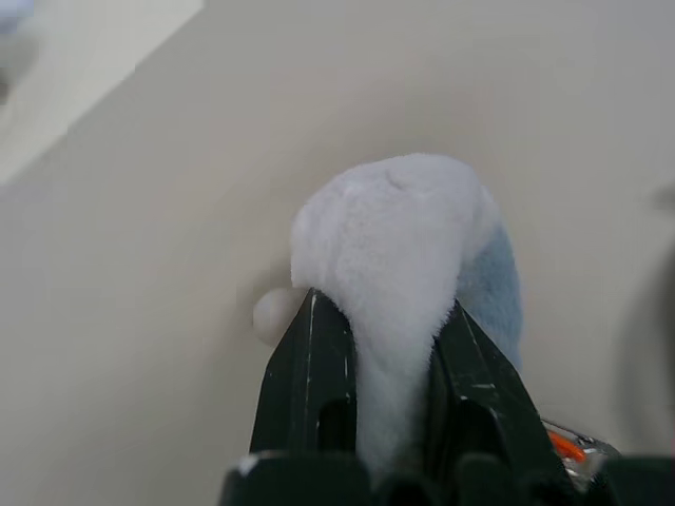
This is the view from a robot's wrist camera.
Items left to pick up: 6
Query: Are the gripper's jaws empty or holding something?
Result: Holding something
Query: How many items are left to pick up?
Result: 6 items
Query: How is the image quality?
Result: Soft and slightly blurry
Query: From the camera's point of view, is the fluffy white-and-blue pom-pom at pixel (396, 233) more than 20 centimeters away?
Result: nope
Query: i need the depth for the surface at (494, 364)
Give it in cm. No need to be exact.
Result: roughly 6 centimeters
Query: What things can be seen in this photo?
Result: A fuzzy white and light blue item held in black gripper jaws, a small pale round thing, and a partly hidden orange and silver object, all over a pale surface.
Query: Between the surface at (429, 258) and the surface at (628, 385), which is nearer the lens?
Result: the surface at (429, 258)
